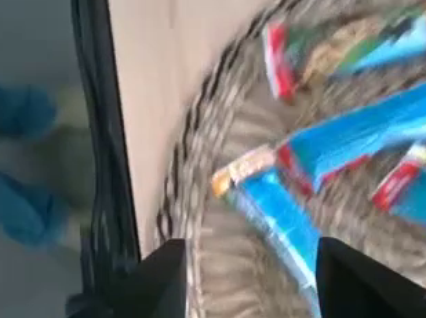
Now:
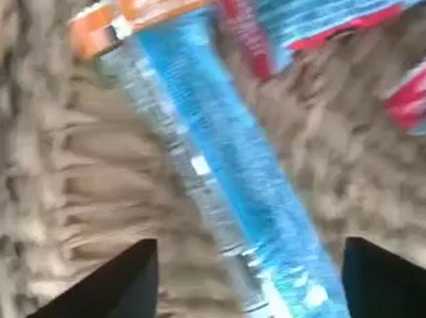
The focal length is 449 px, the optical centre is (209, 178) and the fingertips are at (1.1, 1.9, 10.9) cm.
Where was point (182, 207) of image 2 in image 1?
[270, 274]
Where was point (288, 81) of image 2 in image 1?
[321, 196]
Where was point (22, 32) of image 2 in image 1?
[175, 188]
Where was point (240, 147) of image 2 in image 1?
[303, 232]
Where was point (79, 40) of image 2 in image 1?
[211, 188]
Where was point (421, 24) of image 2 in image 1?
[381, 161]
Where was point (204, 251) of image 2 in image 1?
[287, 300]
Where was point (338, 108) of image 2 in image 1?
[349, 207]
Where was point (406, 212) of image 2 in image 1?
[398, 258]
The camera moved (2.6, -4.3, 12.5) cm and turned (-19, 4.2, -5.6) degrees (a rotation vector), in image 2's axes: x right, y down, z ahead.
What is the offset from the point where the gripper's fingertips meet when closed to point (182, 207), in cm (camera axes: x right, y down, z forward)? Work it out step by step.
Same point in image 1: (270, 274)
Lens distortion: small
Without the rotation = (270, 274) rotated by (19, -4.2, 5.6) degrees = (234, 127)
Shift in y = 127 - 207 = -80 px
Pixels from centre = 127 - 178 = -51 px
Depth = (focal length × move down - pixels from centre × move ahead) / shift = (449 × (-4.3) - (-51) × 12.5) / (-80) = (-1930.7 - (-637.5)) / (-80) = -1293.2 / (-80) = 16.2 cm
Right of the camera = (x - centre x) × depth / focal length = (182 - 209) × 16.2 / 449 = -1.0 cm
Down from the camera = (y - centre y) × depth / focal length = (207 - 178) × 16.2 / 449 = 1.0 cm
From the fingertips = (right, down, depth) - fingertips = (-1.0, 1.0, 16.2) - (1.1, 1.9, 10.9) = (-2.1, -0.9, 5.3) cm
Between the fingers? no
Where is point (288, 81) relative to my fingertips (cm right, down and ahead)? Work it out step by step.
Same point in image 1: (321, 196)
Lens distortion: small
Without the rotation = (321, 196) rotated by (19, -4.2, 5.6) degrees = (295, 54)
Shift in y = 54 - 81 = -27 px
Pixels from centre = 54 - 178 = -124 px
Depth = (focal length × move down - pixels from centre × move ahead) / shift = (449 × (-4.3) - (-124) × 12.5) / (-27) = (-1930.7 - (-1550)) / (-27) = -380.7 / (-27) = 14.1 cm
Right of the camera = (x - centre x) × depth / focal length = (288 - 209) × 14.1 / 449 = 2.5 cm
Down from the camera = (y - centre y) × depth / focal length = (81 - 178) × 14.1 / 449 = -3.0 cm
From the fingertips = (right, down, depth) - fingertips = (2.5, -3.0, 14.1) - (1.1, 1.9, 10.9) = (1.4, -4.9, 3.2) cm
Between the fingers? no
